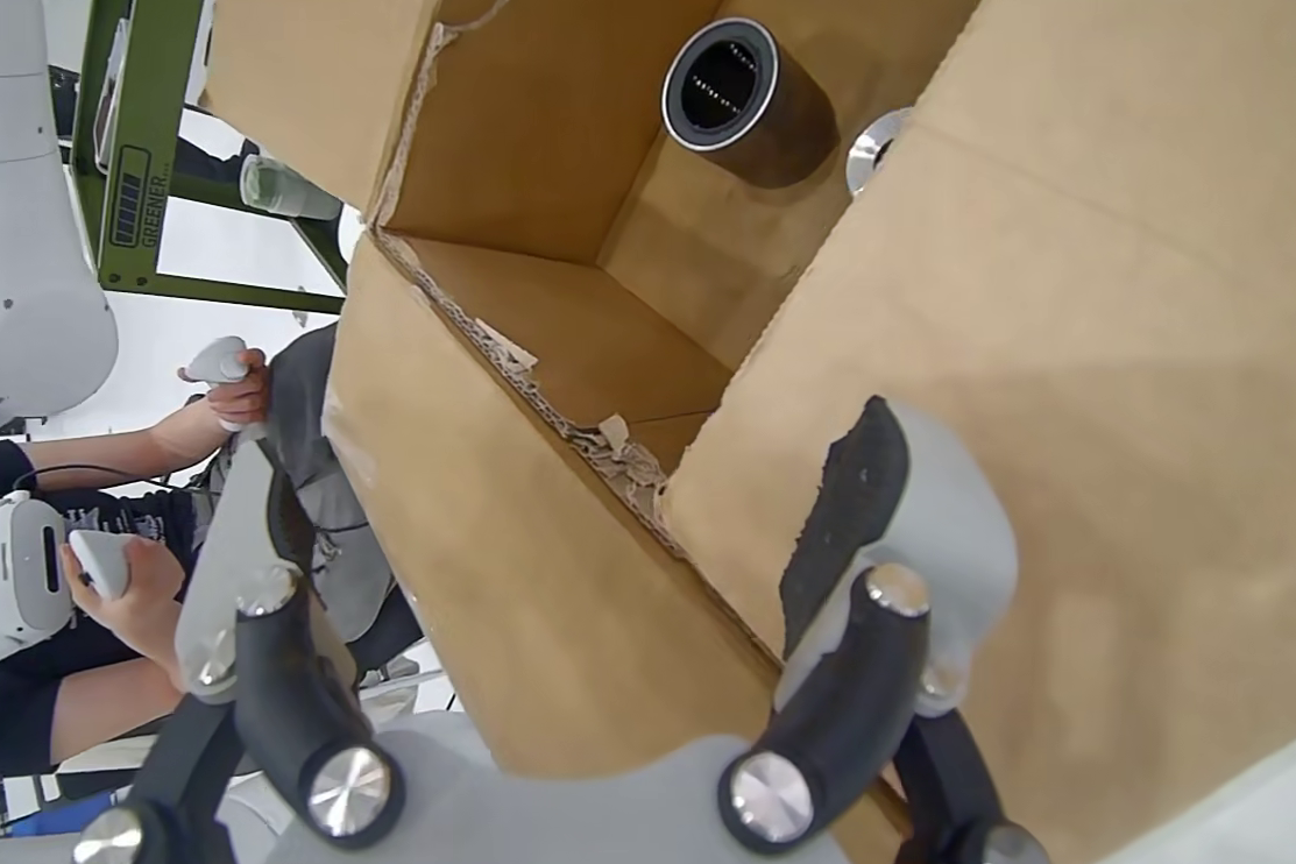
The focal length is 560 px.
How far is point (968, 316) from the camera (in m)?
0.094
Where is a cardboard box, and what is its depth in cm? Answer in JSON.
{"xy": [1091, 252], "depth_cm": 8.2}
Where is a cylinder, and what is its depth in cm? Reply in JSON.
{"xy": [734, 68], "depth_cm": 22.4}
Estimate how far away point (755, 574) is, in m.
0.125
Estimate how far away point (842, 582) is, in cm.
7.7
